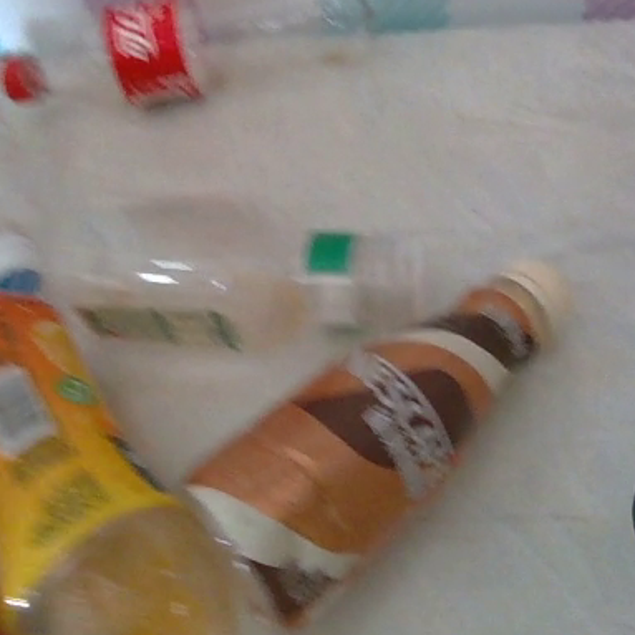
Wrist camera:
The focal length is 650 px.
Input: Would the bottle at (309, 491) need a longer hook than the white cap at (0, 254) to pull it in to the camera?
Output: no
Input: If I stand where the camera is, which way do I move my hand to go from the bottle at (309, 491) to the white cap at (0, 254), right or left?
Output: left
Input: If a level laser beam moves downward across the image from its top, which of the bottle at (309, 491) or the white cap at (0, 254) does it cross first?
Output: the white cap
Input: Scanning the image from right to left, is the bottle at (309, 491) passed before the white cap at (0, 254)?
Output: yes
